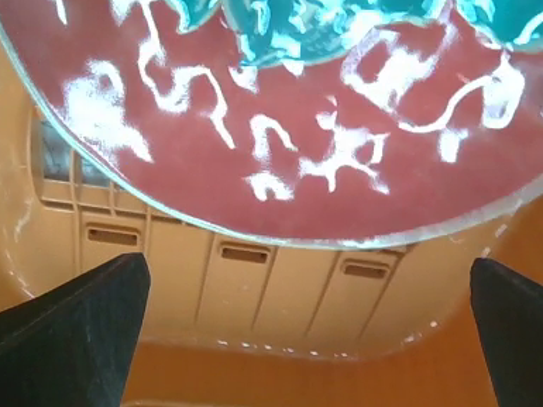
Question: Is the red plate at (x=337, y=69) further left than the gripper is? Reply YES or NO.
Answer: NO

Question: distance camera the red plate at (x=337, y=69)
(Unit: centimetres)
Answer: Roughly 20.1 cm.

